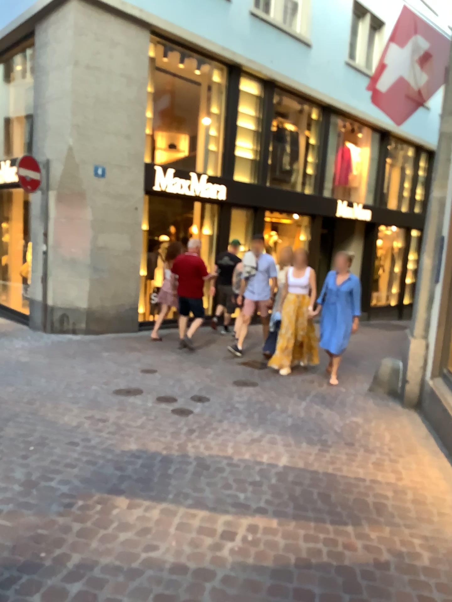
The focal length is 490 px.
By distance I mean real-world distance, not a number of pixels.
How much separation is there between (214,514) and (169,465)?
0.65 meters

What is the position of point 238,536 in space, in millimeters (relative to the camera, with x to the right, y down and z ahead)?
(61, 1157, 2355)

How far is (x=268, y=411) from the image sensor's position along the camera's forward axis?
4465 mm

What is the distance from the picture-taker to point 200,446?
3.48 metres

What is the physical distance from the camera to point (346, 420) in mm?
4320

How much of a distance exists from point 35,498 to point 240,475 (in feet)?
3.89

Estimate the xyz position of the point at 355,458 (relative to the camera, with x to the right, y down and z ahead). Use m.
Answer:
(0.92, 1.15, 3.46)

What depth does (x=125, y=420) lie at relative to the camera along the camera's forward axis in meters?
3.88

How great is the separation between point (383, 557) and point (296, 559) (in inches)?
16.3

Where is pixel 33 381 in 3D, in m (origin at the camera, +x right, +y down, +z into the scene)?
(-1.87, 0.84, 4.80)

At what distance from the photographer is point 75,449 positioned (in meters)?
3.24

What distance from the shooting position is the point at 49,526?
2.31m

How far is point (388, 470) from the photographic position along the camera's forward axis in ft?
10.8

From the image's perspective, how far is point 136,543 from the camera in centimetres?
223

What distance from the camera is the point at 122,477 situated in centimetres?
290
